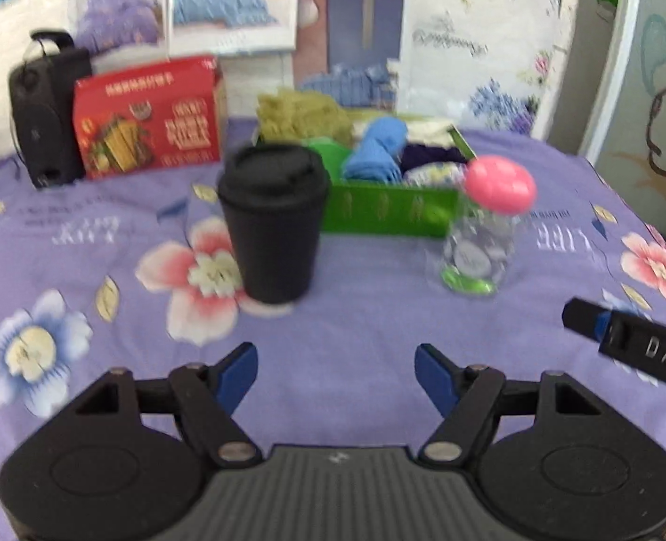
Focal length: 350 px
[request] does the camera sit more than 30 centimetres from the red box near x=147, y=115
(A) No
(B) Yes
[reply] (B)
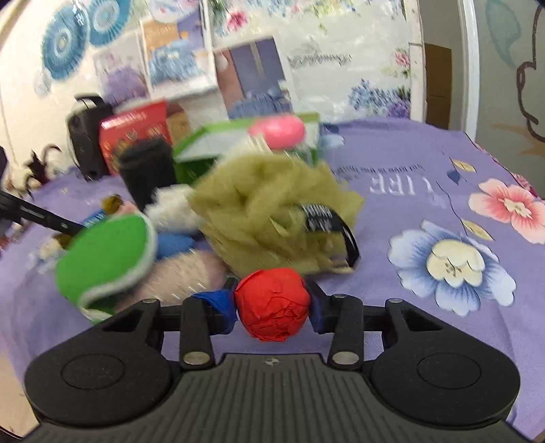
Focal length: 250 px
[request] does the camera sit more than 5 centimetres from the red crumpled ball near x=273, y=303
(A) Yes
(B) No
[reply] (A)
